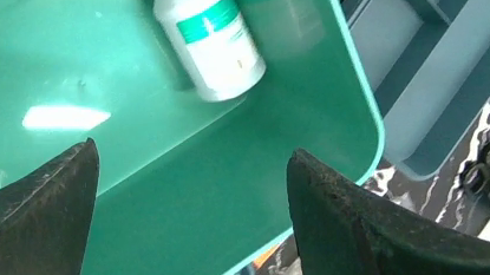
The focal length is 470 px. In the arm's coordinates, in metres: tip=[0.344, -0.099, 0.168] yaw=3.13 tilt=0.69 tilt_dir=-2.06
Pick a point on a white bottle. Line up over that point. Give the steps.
White bottle: at (197, 13)
Spot straight below the gripper: (107, 66)
Offset right in the picture: about 0.043 m
Offset up in the picture: about 0.035 m
Picture right, in the arm's axes = (cos(yaw), sin(yaw)) = (cos(3.13), sin(3.13)) = (-1.000, 0.012)
Picture up, in the arm's axes = (-sin(yaw), cos(yaw)) = (-0.012, -1.000)
Move = offset right * picture right + offset up * picture up = 0.043 * (-1.000, 0.012) + 0.035 * (-0.012, -1.000) = (-0.043, -0.034) m
Goal = tip + move = (0.344, -0.099) + (-0.043, -0.034) = (0.301, -0.133) m
Length of the move = sqrt((-0.043)^2 + (-0.034)^2) = 0.055 m
Lined up before the move (within 0.02 m)? 0.055 >= 0.02, so no
